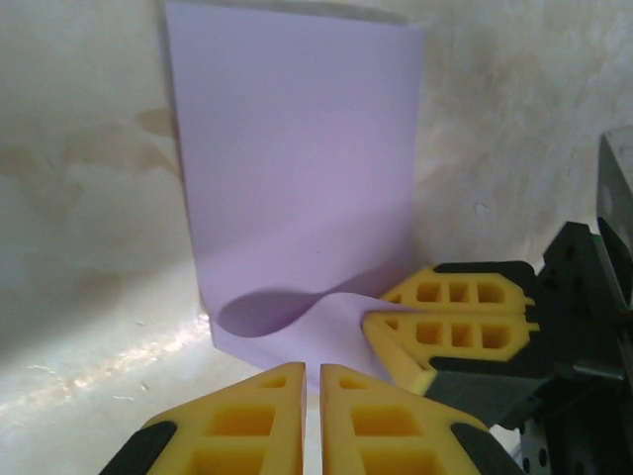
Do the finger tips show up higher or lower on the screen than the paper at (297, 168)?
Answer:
Lower.
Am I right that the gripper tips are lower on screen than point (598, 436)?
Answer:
No.
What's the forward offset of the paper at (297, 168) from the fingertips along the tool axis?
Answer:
6.8 centimetres.
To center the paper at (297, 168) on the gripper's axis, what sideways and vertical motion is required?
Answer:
Left: 0.6 centimetres, up: 3.4 centimetres.
